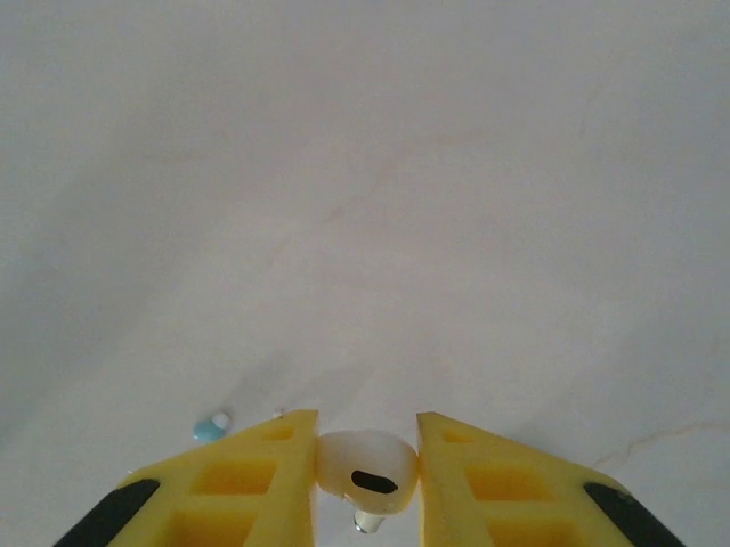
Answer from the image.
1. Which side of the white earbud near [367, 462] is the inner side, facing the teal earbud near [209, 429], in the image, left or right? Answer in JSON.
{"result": "left"}
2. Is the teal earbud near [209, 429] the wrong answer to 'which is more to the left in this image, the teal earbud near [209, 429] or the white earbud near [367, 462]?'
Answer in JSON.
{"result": "no"}
